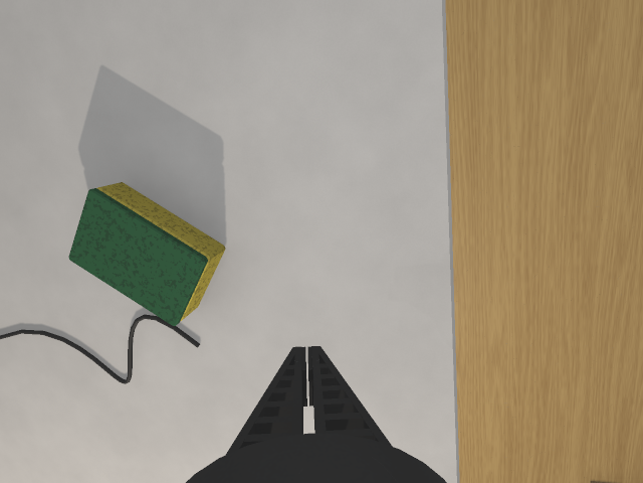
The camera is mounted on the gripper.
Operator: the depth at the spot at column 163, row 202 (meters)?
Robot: 0.303 m
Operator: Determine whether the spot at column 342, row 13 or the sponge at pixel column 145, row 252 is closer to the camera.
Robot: The spot at column 342, row 13
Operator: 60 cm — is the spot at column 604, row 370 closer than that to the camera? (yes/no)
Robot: No
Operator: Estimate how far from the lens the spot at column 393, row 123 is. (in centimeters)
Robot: 24.8 cm
